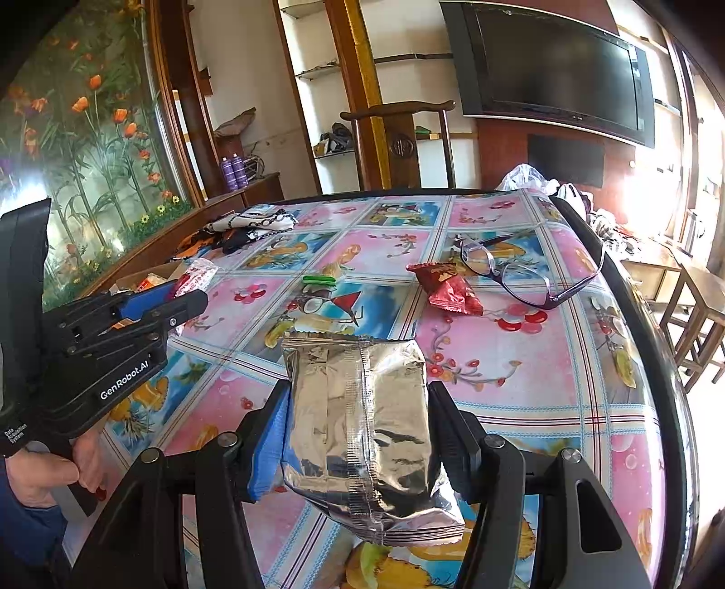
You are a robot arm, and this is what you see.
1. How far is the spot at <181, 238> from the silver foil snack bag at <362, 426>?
approximately 147.9 cm
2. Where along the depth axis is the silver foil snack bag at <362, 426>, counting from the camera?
approximately 9.1 cm
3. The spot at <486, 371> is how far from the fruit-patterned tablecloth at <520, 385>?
approximately 2.8 cm
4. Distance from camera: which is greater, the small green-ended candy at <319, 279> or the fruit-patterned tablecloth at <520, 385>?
the small green-ended candy
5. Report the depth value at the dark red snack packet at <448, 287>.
approximately 22.4 cm
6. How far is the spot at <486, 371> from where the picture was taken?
approximately 17.8 cm
